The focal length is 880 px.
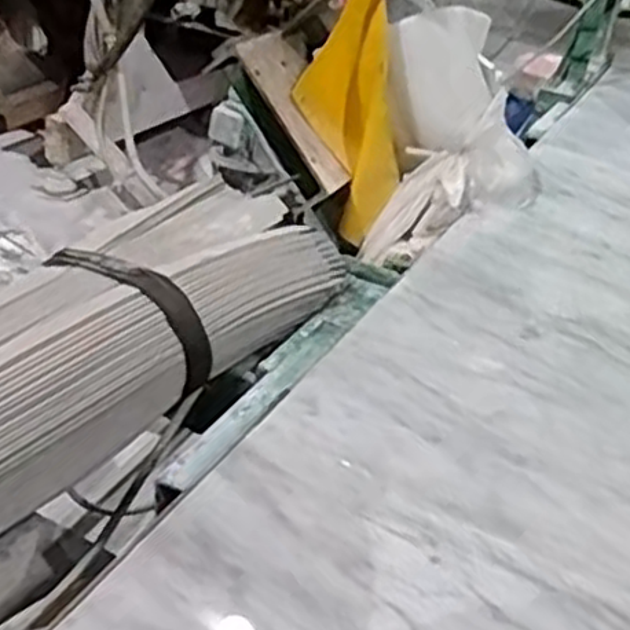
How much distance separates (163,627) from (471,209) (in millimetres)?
967

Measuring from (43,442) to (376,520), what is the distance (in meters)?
0.412

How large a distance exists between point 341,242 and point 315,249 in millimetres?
230

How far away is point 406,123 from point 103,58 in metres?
1.354

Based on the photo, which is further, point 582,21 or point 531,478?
point 582,21

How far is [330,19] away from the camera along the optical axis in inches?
59.68

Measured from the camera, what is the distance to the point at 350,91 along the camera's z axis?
146.8cm

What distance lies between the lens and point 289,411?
0.977 meters

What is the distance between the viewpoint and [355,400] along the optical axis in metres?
1.008

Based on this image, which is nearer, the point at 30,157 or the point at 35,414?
the point at 35,414

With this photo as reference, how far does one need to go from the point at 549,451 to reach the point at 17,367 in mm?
619

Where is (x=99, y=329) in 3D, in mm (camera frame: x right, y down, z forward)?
(-272, 18, 1113)

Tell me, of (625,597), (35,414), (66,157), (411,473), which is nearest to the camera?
(625,597)

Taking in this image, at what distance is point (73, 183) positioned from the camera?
2647 mm

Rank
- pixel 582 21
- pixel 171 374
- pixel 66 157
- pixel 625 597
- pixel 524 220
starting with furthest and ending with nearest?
pixel 66 157
pixel 582 21
pixel 524 220
pixel 171 374
pixel 625 597

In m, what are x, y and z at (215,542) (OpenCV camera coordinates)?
(-0.089, 0.204, 0.795)

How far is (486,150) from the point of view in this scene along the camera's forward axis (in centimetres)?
149.1

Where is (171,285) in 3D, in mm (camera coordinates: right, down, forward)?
(-196, -40, 1199)

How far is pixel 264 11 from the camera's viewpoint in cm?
257.2

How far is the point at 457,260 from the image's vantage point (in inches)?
52.34

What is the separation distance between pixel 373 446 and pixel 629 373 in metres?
0.388

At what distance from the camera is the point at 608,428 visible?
3.329 ft

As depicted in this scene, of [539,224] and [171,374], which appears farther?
[539,224]
